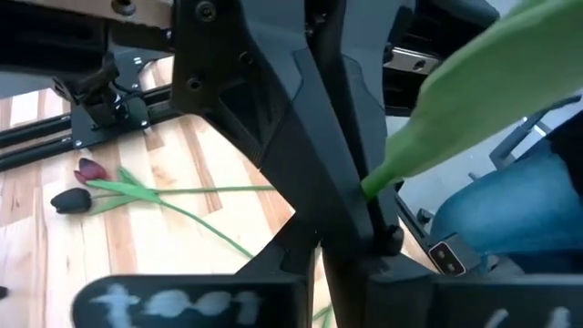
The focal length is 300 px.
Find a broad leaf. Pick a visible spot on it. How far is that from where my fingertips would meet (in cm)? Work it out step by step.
Where the fingertips would meet: pixel (320, 218), depth ≈ 11.0 cm
Broad leaf: pixel (128, 189), depth ≈ 43.0 cm
Ahead = object depth - fingertip depth = 43.0 - 11.0 = 32.0 cm
Right of the fingertips ≈ -25.1 cm
Down from the fingertips ≈ 1.5 cm
Distance = √(ahead² + right² + down²) = √(32.0² + (-25.1)² + 1.5²) = 40.7 cm
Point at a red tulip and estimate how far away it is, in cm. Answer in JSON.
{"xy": [92, 171], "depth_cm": 44.0}
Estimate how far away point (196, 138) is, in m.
0.51
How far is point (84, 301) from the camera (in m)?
0.04
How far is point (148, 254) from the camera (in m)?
0.40
